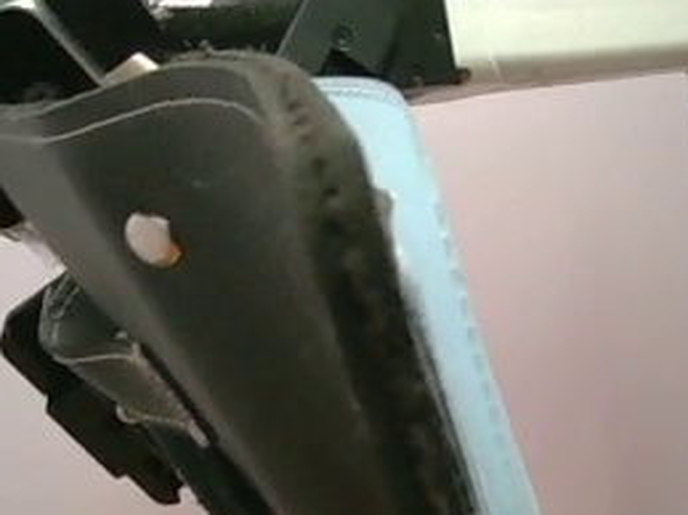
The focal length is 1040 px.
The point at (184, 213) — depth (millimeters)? I'd say 87 millimeters.
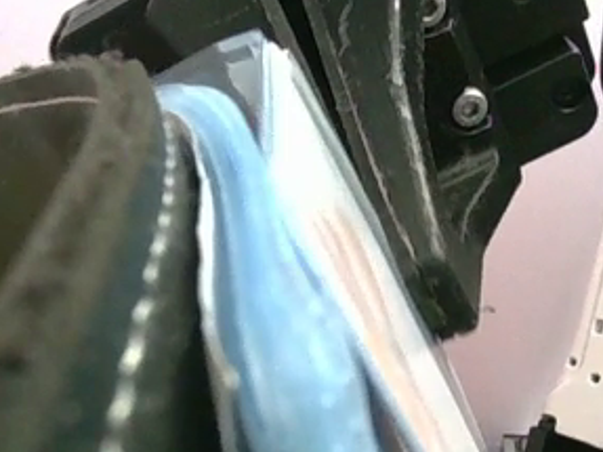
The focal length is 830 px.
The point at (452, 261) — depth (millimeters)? I'd say 103 millimeters.
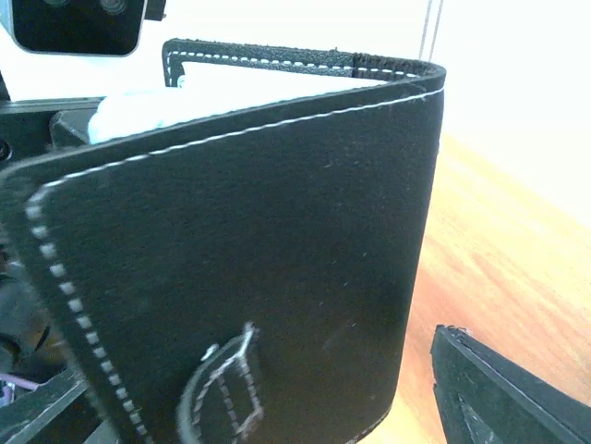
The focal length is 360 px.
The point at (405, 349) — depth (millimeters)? I'd say 424 millimeters.
